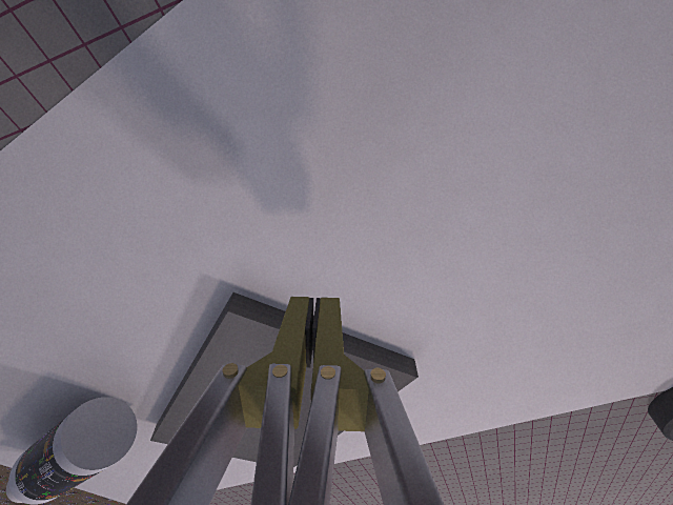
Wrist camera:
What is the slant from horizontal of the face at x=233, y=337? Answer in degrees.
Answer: Approximately 0°.
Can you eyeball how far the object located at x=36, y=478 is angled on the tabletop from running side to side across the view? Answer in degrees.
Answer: Approximately 43°.
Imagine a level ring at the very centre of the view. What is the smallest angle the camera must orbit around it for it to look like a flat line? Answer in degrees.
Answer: Approximately 51°.
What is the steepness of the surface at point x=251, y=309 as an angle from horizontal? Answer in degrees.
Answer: Approximately 90°.
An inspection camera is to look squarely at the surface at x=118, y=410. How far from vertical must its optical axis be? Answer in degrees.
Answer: Approximately 90°.
